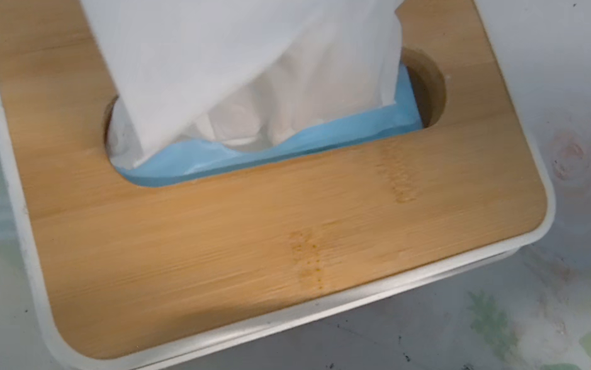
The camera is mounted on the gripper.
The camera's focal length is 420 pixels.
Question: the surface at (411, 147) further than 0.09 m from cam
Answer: Yes.

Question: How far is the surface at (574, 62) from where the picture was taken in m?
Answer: 0.313

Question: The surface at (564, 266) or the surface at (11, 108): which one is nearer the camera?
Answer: surface at (11, 108)

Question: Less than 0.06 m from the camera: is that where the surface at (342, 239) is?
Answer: No.

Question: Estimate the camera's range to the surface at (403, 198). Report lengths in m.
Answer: 0.147

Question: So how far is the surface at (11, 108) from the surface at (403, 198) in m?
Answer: 0.120

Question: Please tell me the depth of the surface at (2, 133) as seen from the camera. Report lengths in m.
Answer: 0.111

